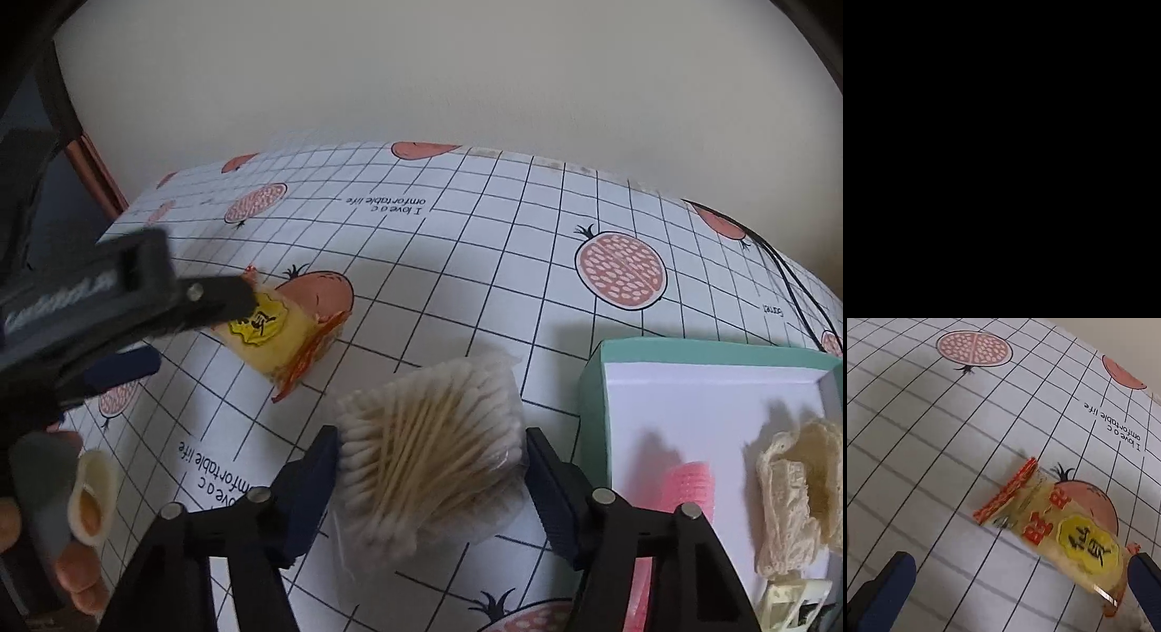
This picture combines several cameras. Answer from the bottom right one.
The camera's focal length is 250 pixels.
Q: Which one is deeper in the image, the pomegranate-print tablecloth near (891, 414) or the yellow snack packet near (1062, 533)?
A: the pomegranate-print tablecloth
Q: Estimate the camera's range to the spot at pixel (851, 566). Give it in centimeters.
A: Close to 11.7 cm.
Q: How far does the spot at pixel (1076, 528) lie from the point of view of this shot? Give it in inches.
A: It's roughly 5.2 in from the lens.
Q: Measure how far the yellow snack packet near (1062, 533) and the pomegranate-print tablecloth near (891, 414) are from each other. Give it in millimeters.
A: About 139 mm, straight-line.
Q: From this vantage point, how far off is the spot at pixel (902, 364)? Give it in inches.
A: The spot at pixel (902, 364) sits about 7.3 in away.
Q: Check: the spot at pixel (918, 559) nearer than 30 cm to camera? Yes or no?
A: Yes.
